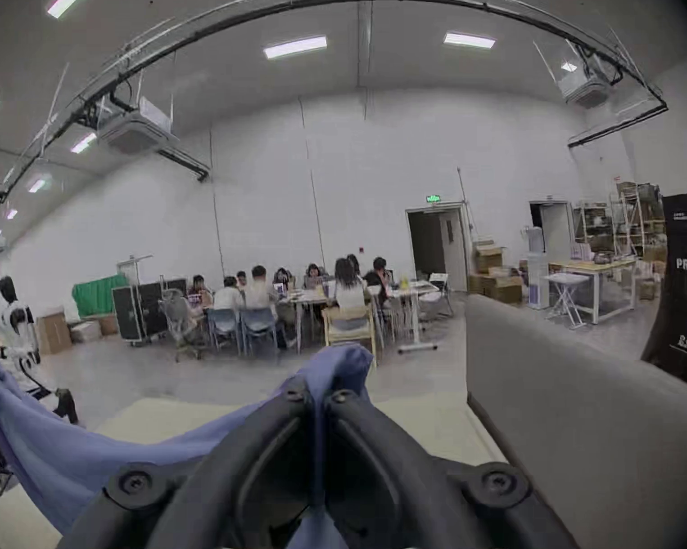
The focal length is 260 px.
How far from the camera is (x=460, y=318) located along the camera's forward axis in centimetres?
415.8

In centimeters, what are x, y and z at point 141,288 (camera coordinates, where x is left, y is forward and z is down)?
(424.9, 429.6, 30.1)

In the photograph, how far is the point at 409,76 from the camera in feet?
17.03

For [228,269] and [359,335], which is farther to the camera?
[228,269]

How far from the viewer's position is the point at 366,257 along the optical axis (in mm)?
5994

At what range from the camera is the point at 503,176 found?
5.85m

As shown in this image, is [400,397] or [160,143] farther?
[160,143]

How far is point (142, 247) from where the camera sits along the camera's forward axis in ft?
19.87

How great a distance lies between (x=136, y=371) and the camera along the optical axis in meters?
2.90

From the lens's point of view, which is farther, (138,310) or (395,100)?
(395,100)

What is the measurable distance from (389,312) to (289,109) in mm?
5637

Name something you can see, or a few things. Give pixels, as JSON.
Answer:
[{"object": "shirt", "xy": [73, 442]}]

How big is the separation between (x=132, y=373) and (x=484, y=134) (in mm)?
9363

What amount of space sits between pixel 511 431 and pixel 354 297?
7.224ft

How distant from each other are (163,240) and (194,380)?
17.003ft

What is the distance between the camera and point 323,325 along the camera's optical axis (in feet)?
15.13

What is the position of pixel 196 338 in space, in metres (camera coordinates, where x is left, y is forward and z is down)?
(2.326, 3.548, 1.038)

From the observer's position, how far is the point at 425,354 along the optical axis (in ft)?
9.68
